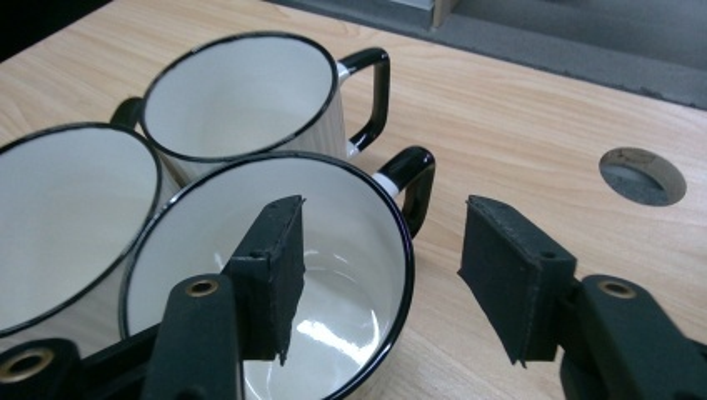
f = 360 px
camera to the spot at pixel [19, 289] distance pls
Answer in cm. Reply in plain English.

The range from the camera to the spot at pixel [19, 289] is 15.2 centimeters.

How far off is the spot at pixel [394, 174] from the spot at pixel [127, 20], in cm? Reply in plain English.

The distance of the spot at pixel [127, 20] from the spot at pixel [394, 174] is about 40.9 centimeters.

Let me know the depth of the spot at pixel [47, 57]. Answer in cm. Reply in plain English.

The depth of the spot at pixel [47, 57] is 36.1 centimeters.

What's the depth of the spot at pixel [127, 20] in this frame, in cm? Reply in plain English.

From where the picture was taken, the spot at pixel [127, 20] is about 39.4 centimeters away.

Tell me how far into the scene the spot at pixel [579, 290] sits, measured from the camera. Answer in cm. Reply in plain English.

The spot at pixel [579, 290] is at a depth of 6.7 centimeters.

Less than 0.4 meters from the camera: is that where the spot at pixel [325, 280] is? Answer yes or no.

Yes.

